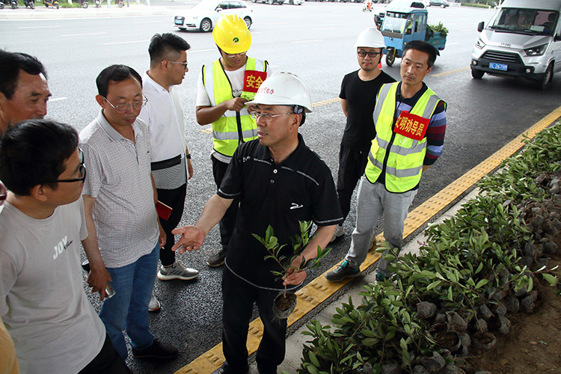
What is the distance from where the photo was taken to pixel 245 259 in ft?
8.13

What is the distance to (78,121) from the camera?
7.13 m

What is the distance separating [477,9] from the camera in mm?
45469

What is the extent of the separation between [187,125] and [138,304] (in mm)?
5134

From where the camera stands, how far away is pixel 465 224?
10.8 feet

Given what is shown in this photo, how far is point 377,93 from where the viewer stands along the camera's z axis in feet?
12.8

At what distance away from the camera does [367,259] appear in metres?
4.16

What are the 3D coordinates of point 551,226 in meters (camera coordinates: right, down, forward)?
(2.17, 0.31, 3.33)

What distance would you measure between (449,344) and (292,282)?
976 mm

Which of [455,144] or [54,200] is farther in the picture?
[455,144]

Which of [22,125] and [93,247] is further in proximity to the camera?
[93,247]

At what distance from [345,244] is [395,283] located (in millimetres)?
1214

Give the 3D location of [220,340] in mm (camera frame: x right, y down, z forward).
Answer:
(-450, 1148, 3109)

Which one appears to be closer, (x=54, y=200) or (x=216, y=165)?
(x=54, y=200)

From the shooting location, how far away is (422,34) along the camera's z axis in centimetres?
1433

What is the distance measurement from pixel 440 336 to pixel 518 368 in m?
0.48

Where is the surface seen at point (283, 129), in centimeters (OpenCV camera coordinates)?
(1, -32, 230)

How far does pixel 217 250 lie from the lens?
4.18 metres

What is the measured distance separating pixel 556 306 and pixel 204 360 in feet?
8.02

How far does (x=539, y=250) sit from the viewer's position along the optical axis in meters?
3.14

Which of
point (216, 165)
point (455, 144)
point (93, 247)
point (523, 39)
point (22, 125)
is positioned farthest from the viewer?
point (523, 39)

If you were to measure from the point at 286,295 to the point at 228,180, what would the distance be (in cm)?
75

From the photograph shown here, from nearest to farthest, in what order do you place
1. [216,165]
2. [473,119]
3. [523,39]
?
[216,165] < [473,119] < [523,39]
